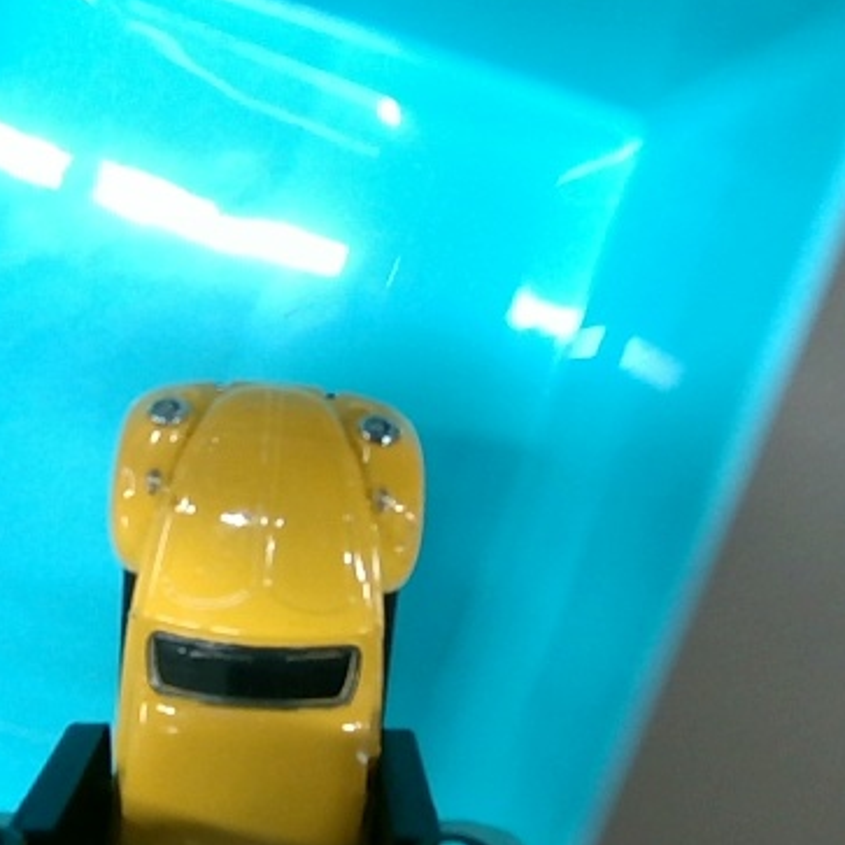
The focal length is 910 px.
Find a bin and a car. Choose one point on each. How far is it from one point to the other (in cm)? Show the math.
Bin: pixel (685, 413), depth ≈ 21.8 cm
Car: pixel (254, 669), depth ≈ 12.8 cm
Difference in the image plane ≈ 10.9 cm
Depth difference = 21.8 - 12.8 = 9.0 cm
Total distance = √(difference in the image plane² + depth difference²) = √(10.9² + 9.0²) = 14.1 cm
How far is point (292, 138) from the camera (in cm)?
26.1
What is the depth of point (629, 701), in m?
0.218
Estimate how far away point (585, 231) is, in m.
0.264
